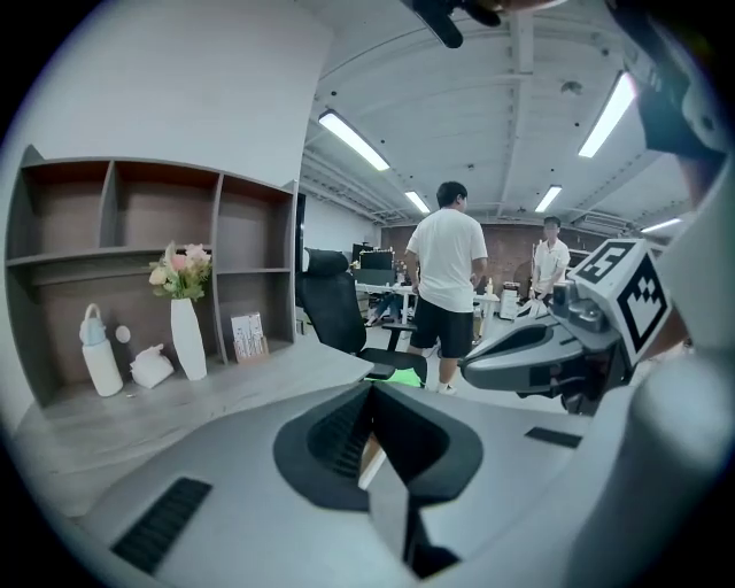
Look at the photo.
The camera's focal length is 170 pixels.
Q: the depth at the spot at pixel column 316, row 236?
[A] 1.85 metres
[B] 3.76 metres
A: [B]
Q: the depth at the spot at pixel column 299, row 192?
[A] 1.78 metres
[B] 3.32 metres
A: [B]
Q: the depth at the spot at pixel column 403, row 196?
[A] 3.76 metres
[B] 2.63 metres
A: [A]
